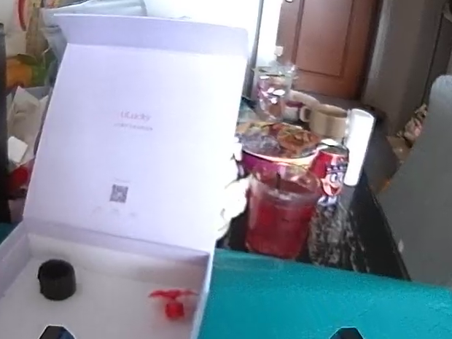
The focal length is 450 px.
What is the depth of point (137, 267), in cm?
48.5
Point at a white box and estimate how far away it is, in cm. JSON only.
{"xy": [144, 106], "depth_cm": 48.6}
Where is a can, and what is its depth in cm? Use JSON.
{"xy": [330, 162], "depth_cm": 66.6}
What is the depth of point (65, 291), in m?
0.453
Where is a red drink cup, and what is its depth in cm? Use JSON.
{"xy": [282, 198], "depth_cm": 50.6}
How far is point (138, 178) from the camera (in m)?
0.476
